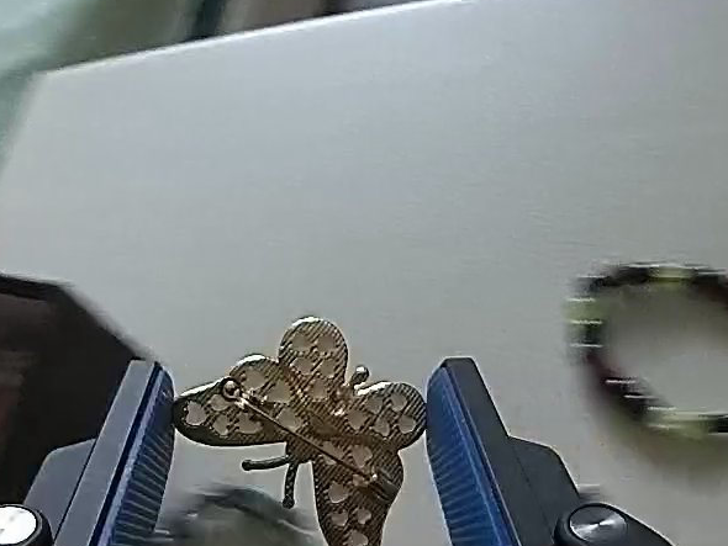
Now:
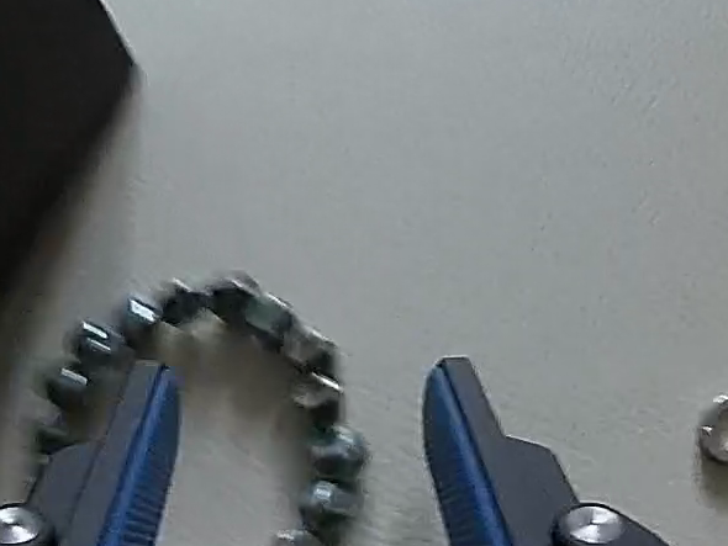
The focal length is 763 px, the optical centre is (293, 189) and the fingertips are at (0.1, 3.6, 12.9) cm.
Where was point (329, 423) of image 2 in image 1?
out of view
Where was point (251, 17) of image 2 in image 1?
[220, 310]
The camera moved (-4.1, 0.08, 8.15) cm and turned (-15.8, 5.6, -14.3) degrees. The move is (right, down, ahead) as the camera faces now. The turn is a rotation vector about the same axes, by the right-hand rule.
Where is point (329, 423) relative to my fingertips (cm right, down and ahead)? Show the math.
Match in image 1: out of view, so can't triangulate
Estimated depth ≈ 13.2 cm
Right of the camera ≈ 0.6 cm
Down from the camera ≈ 4.2 cm
Offset = (right, down, depth) − fingertips = (0.6, 4.2, 13.2) − (0.1, 3.6, 12.9) = (0.5, 0.6, 0.3) cm
Between the fingers? yes
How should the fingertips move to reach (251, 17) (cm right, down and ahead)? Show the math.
Match in image 1: (220, 310)
Lens distortion: small
Without the rotation = (220, 310) rotated by (15.8, -5.6, 14.3) degrees = (143, 69)
Disparity in x = 143 − 251 = -108 px
Pixels from centre = 143 − 293 = -150 px
Depth = (focal length × move right − pixels from centre × move ahead) / disparity = (763 × (-4.1) − (-150) × 8.15) / (-108) = (-3128.3 − (-1222.5)) / (-108) = -1905.8 / (-108) = 17.6 cm
Right of the camera = (x − centre x) × depth / focal length = (251 − 293) × 17.6 / 763 = -1.0 cm
Down from the camera = (y − centre y) × depth / focal length = (17 − 189) × 17.6 / 763 = -4.0 cm
Offset = (right, down, depth) − fingertips = (-1.0, -4.0, 17.6) − (0.1, 3.6, 12.9) = (-1.1, -7.6, 4.7) cm
Between the fingers? no
